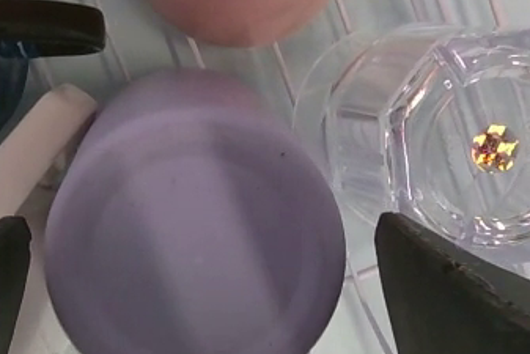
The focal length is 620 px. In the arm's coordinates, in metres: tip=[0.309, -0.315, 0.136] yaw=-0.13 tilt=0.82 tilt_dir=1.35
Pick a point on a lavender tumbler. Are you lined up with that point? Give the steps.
Lavender tumbler: at (197, 246)
Going straight down, the gripper lands at: (200, 228)
Error right in the picture ≈ -0.003 m
Error up in the picture ≈ 0.002 m
Picture right, in the arm's axes = (cos(yaw), sin(yaw)) = (cos(-0.13), sin(-0.13)) = (0.992, -0.130)
Picture up, in the arm's axes = (-sin(yaw), cos(yaw)) = (0.130, 0.992)
Move = error right * picture right + error up * picture up = -0.003 * (0.992, -0.130) + 0.002 * (0.130, 0.992) = (-0.003, 0.002) m
Goal = tip + move = (0.309, -0.315) + (-0.003, 0.002) = (0.306, -0.313) m
Distance to move = sqrt((-0.003)^2 + 0.002^2) = 0.004 m
Lined up (within 0.02 m)? 0.004 < 0.02, so yes
